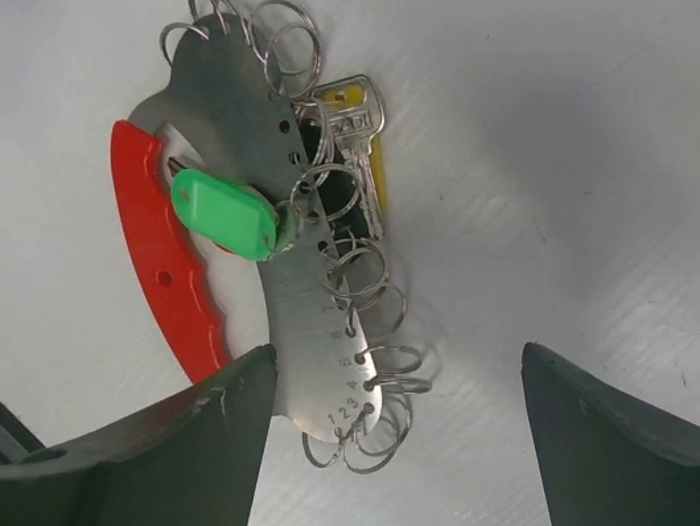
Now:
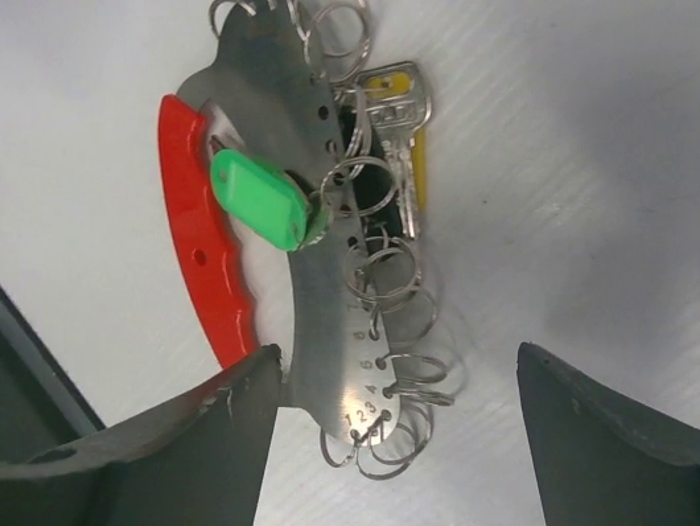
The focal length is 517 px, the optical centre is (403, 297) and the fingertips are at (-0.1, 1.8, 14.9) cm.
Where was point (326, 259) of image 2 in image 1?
[298, 265]
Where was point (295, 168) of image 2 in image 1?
[259, 181]
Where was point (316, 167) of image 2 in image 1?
[280, 178]
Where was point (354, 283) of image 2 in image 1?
[327, 284]
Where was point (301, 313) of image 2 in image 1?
[276, 321]
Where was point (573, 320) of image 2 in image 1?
[531, 297]
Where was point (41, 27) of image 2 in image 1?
out of view
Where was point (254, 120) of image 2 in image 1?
[214, 139]
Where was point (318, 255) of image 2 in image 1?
[290, 262]
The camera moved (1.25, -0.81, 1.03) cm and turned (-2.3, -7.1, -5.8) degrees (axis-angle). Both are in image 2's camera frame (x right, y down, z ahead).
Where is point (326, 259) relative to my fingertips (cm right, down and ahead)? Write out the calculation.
Same point in image 1: (298, 265)
Lens distortion: small
With the camera's turn undone = (298, 265) rotated by (2.3, 7.1, 5.8) degrees = (368, 238)
Disparity in x = 368 - 326 = 42 px
Pixels from centre = 368 - 403 = -35 px
Depth = (focal length * move right - pixels from centre * move ahead) / disparity = (517 * 1.25 - (-35) * 1.03) / 42 = (646.25 - (-36.05)) / 42 = 682.3 / 42 = 16.2 cm
Right of the camera = (x - centre x) * depth / focal length = (326 - 403) * 16.2 / 517 = -2.4 cm
Down from the camera = (y - centre y) * depth / focal length = (259 - 297) * 16.2 / 517 = -1.2 cm
From the fingertips = (right, down, depth) - fingertips = (-2.4, -1.2, 16.2) - (-0.1, 1.8, 14.9) = (-2.3, -3.0, 1.3) cm
Between the fingers? no
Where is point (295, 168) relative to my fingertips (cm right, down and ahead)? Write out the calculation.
Same point in image 1: (259, 181)
Lens distortion: small
With the camera's turn undone = (259, 181) rotated by (2.3, 7.1, 5.8) degrees = (338, 152)
Disparity in x = 338 - 295 = 43 px
Pixels from centre = 338 - 403 = -65 px
Depth = (focal length * move right - pixels from centre * move ahead) / disparity = (517 * 1.25 - (-65) * 1.03) / 43 = (646.25 - (-66.95)) / 43 = 713.2 / 43 = 16.6 cm
Right of the camera = (x - centre x) * depth / focal length = (295 - 403) * 16.6 / 517 = -3.5 cm
Down from the camera = (y - centre y) * depth / focal length = (168 - 297) * 16.6 / 517 = -4.1 cm
From the fingertips = (right, down, depth) - fingertips = (-3.5, -4.1, 16.6) - (-0.1, 1.8, 14.9) = (-3.4, -5.9, 1.7) cm
Between the fingers? no
